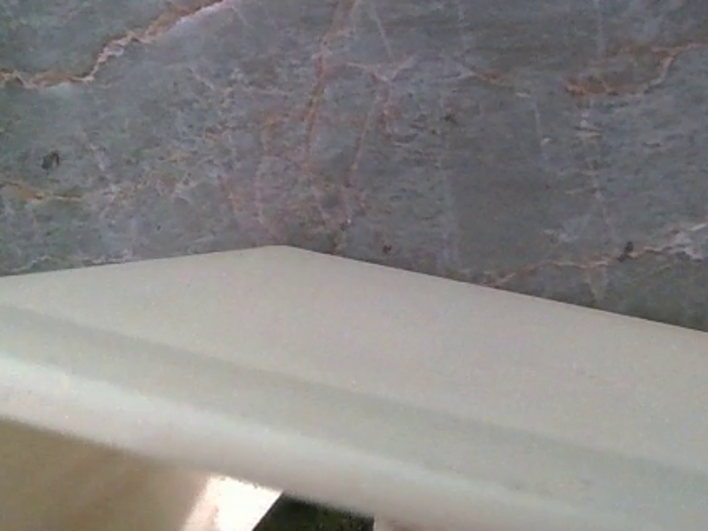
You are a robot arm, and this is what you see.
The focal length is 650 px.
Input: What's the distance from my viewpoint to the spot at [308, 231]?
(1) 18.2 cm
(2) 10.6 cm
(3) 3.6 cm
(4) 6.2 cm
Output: (2)
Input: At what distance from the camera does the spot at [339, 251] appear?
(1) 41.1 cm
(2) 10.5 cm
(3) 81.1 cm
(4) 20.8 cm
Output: (2)
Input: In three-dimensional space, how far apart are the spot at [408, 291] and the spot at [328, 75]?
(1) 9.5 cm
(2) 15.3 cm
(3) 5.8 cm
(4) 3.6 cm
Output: (4)
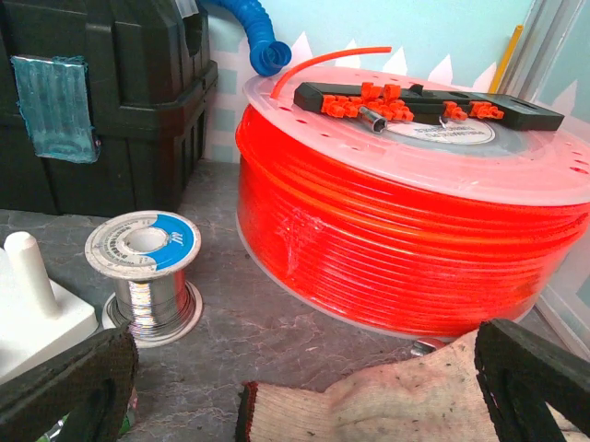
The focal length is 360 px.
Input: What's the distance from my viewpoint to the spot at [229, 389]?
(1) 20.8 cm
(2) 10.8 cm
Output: (1)
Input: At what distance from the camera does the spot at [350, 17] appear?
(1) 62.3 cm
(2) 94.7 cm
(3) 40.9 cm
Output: (3)
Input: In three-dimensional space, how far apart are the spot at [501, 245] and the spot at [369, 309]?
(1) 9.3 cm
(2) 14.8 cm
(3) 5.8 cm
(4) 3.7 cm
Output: (1)
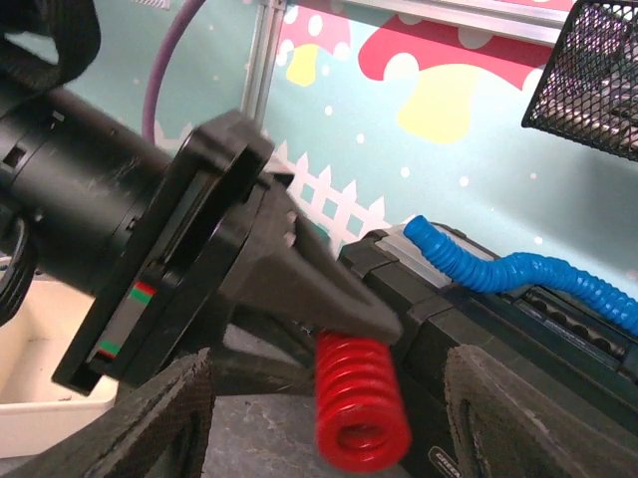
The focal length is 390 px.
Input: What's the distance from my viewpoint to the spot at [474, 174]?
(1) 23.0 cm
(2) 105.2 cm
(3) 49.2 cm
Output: (3)
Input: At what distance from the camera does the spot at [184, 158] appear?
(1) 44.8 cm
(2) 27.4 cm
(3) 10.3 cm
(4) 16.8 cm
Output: (3)
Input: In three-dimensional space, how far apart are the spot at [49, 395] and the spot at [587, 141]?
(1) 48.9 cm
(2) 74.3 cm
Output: (1)
